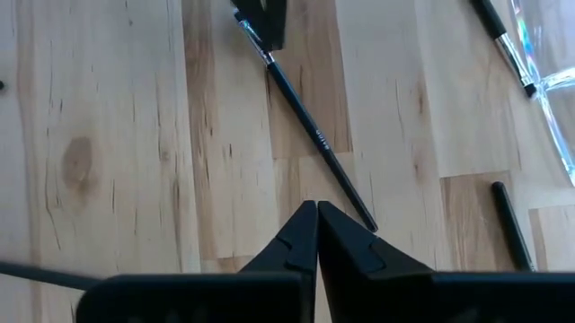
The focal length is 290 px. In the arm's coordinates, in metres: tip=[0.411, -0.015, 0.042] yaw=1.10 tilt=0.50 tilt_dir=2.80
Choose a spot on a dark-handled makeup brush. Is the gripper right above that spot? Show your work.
Dark-handled makeup brush: at (304, 119)
Spot straight below the gripper: (319, 209)
Error right in the image ≈ -0.008 m
Error up in the image ≈ 0.049 m
Image right, in the arm's axes = (cos(yaw), sin(yaw)) = (cos(1.10), sin(1.10)) = (0.454, 0.891)
Image up, in the arm's axes = (-sin(yaw), cos(yaw)) = (-0.891, 0.454)
Move = error right * image right + error up * image up = -0.008 * (0.454, 0.891) + 0.049 * (-0.891, 0.454) = (-0.047, 0.015) m
New position = tip + move = (0.411, -0.015) + (-0.047, 0.015) = (0.364, 0.000) m
Distance to move = sqrt((-0.047)^2 + 0.015^2) = 0.049 m
Lined up (within 0.02 m)? 0.049 >= 0.02, so no
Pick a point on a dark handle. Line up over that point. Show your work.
Dark handle: at (491, 23)
Spot straight below the gripper: (319, 209)
Error right in the image ≈ 0.095 m
Error up in the image ≈ 0.100 m
Image right, in the arm's axes = (cos(yaw), sin(yaw)) = (cos(1.10), sin(1.10)) = (0.454, 0.891)
Image up, in the arm's axes = (-sin(yaw), cos(yaw)) = (-0.891, 0.454)
Move = error right * image right + error up * image up = 0.095 * (0.454, 0.891) + 0.100 * (-0.891, 0.454) = (-0.046, 0.130) m
New position = tip + move = (0.411, -0.015) + (-0.046, 0.130) = (0.365, 0.115) m
Distance to move = sqrt((-0.046)^2 + 0.130^2) = 0.138 m
Already lined up (within 0.02 m)? 0.138 >= 0.02, so no
